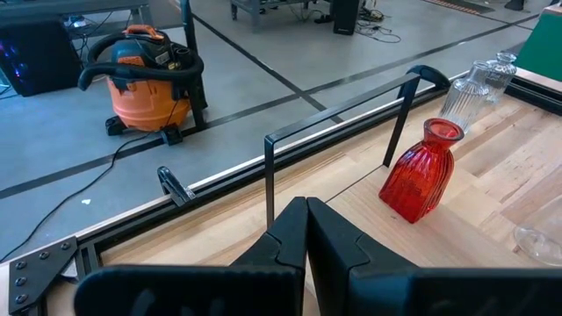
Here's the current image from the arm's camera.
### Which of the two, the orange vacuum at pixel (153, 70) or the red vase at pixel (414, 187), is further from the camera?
orange vacuum

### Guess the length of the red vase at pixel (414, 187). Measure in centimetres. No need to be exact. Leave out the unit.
12

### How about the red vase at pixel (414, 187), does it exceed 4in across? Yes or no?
No.

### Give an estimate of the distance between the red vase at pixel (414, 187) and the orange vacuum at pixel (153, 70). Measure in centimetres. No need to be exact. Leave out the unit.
157

